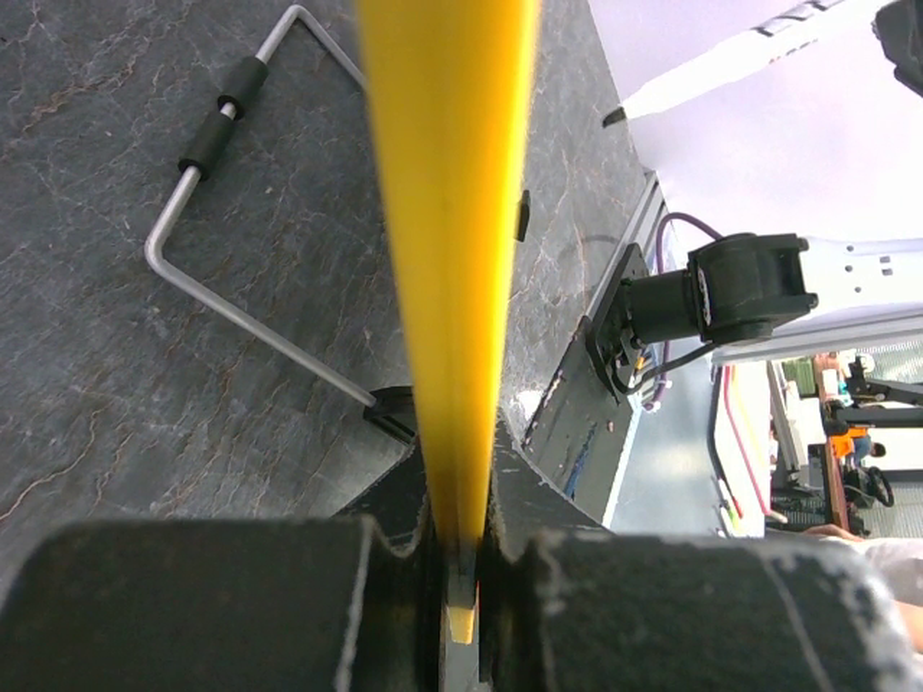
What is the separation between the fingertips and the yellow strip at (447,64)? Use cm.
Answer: About 12.0 centimeters
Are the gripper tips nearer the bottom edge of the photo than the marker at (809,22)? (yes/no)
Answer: Yes
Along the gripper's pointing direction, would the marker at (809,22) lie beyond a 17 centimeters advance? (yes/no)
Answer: No
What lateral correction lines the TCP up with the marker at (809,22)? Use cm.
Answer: 8.9 centimeters to the right
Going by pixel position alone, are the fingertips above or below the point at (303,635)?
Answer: Above
